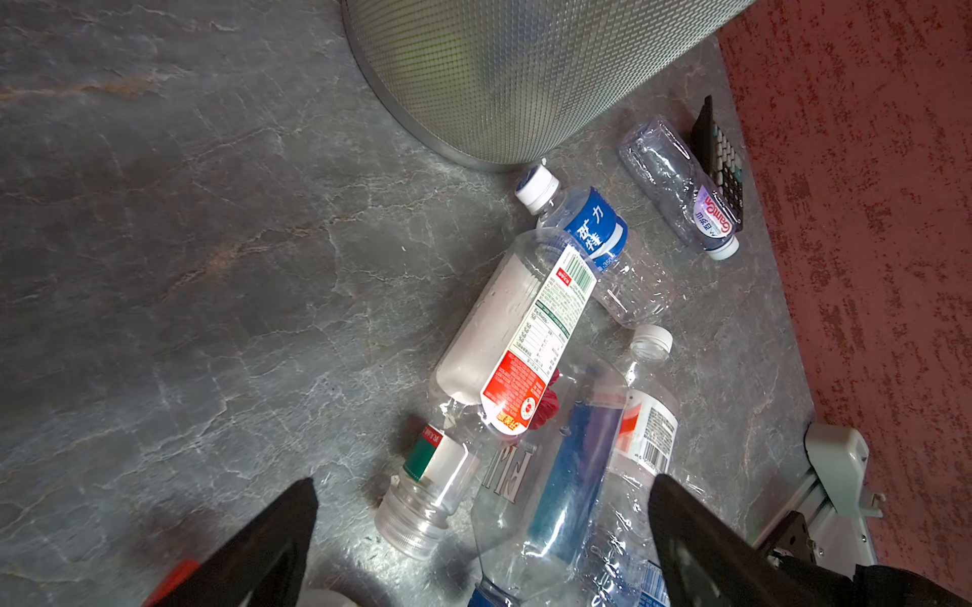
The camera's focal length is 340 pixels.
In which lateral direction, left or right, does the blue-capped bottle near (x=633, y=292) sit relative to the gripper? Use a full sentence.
The blue-capped bottle near (x=633, y=292) is positioned to the gripper's right.
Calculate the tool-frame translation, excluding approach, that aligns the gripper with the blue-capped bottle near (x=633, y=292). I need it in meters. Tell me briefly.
You'd move 0.130 m right and 0.035 m down.
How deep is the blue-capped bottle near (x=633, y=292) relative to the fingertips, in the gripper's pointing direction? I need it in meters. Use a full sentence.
For the fingertips to be even with the blue-capped bottle near (x=633, y=292), the arm must advance 0.198 m.
